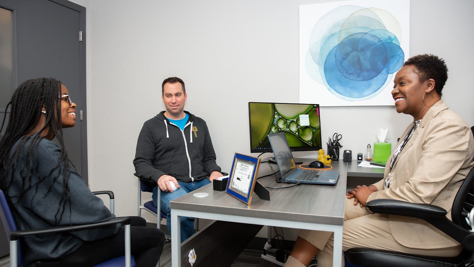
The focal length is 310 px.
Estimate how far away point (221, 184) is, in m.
1.51
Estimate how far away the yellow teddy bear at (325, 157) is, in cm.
228.7
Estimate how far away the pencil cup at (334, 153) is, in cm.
247.1
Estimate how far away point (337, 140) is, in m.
2.57
